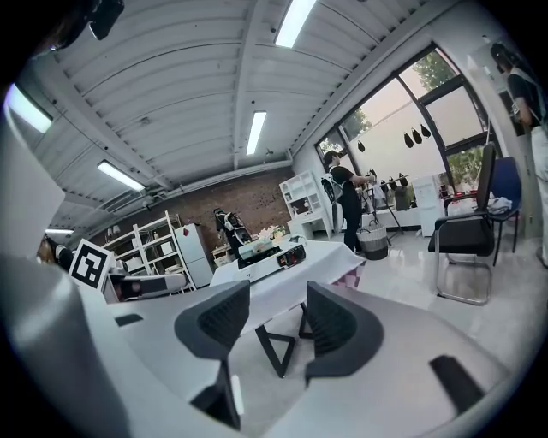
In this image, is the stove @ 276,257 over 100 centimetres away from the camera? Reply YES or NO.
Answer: NO
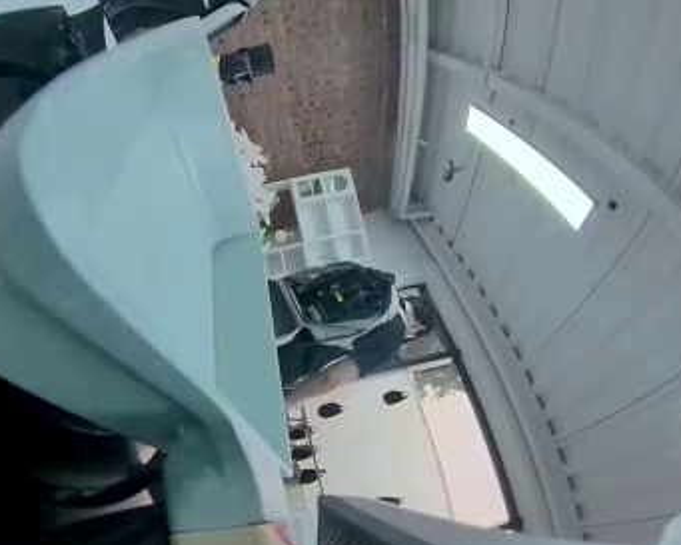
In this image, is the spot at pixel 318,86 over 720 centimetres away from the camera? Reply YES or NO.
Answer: NO
